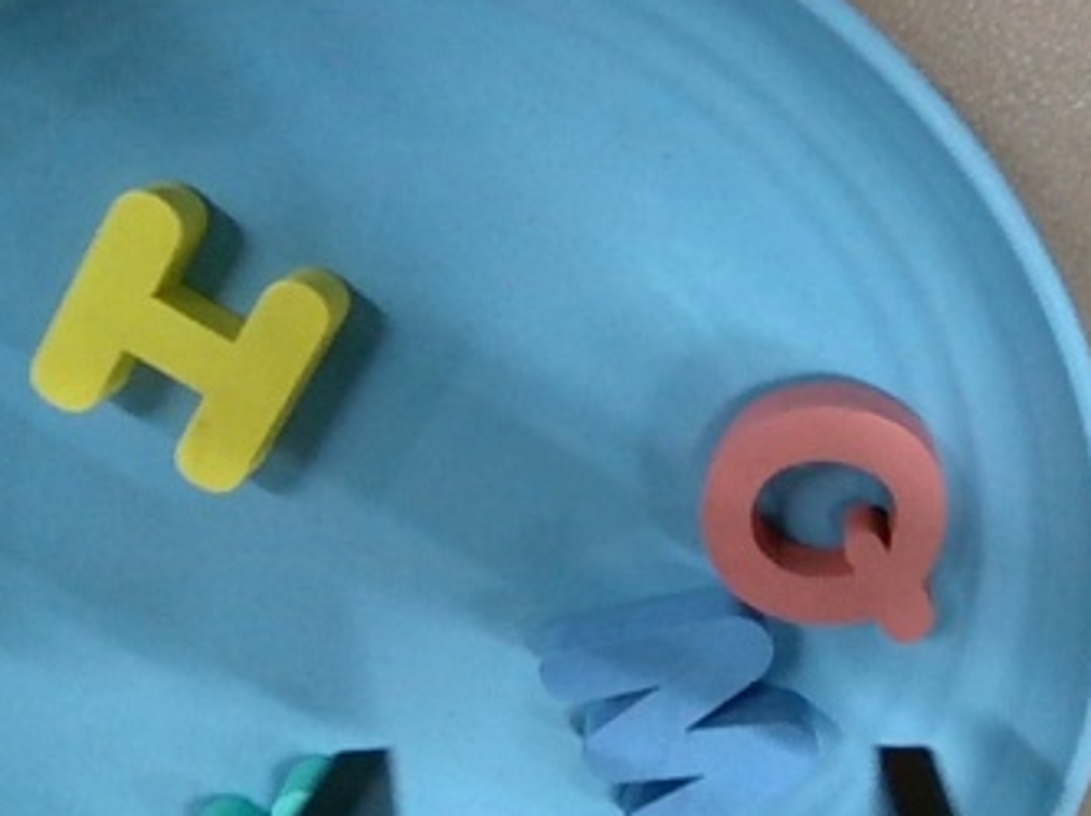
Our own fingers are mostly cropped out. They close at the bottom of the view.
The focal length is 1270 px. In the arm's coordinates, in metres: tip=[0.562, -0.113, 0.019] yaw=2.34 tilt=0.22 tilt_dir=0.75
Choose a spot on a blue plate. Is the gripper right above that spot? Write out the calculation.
Blue plate: at (466, 70)
Spot straight below the gripper: (640, 734)
Gap right in the image ≈ -0.018 m
Gap up in the image ≈ 0.090 m
Image right, in the arm's axes = (cos(yaw), sin(yaw)) = (cos(2.34), sin(2.34)) = (-0.696, 0.718)
Image up, in the arm's axes = (-sin(yaw), cos(yaw)) = (-0.718, -0.696)
Move = gap right × image right + gap up × image up = -0.018 × (-0.696, 0.718) + 0.090 × (-0.718, -0.696) = (-0.052, -0.076) m
Target = tip + move = (0.562, -0.113) + (-0.052, -0.076) = (0.510, -0.189) m
Length of the move = √((-0.052)² + (-0.076)²) = 0.092 m
Lined up (within 0.02 m)? 0.092 ≥ 0.02, so no
